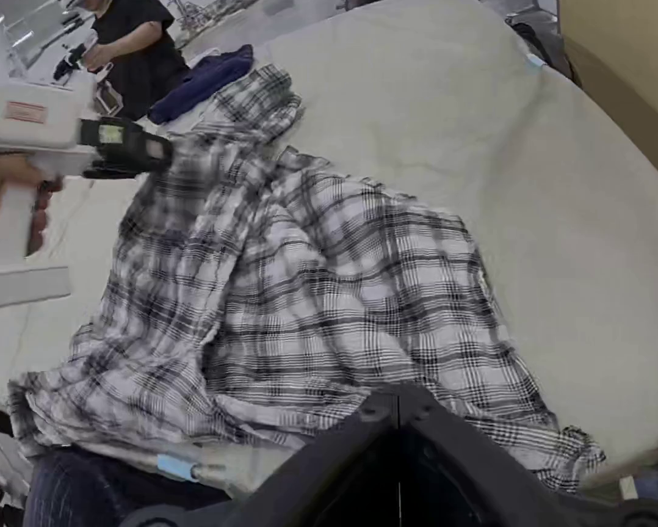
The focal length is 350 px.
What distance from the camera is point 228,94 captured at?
498 millimetres

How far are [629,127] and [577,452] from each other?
36.44 inches

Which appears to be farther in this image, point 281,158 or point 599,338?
point 281,158

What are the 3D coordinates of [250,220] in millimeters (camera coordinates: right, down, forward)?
(-81, -42, 348)

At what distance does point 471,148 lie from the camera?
32.3cm

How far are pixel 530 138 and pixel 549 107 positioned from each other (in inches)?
2.73

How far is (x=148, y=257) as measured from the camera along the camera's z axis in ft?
1.20

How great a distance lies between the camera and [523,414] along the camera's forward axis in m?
0.16

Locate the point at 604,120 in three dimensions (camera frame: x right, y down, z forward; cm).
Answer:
(28.8, -15.2, 26.5)

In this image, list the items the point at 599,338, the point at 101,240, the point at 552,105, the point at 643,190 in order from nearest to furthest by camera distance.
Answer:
1. the point at 599,338
2. the point at 643,190
3. the point at 552,105
4. the point at 101,240

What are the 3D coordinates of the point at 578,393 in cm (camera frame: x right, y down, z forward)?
(14.2, 8.1, 15.9)

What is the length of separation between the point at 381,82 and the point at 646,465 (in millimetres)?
580

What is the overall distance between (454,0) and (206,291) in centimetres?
88.3

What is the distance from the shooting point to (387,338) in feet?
0.69

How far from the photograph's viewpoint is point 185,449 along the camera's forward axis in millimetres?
252

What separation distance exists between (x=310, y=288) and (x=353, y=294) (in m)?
0.03

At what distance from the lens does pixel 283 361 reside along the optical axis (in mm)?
252

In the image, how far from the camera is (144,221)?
379 millimetres

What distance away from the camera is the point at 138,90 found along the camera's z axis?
1317mm

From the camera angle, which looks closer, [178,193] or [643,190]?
[643,190]

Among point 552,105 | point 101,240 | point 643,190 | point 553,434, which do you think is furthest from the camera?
point 101,240

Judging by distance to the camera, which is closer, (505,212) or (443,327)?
(443,327)

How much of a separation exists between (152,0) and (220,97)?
1.24 meters
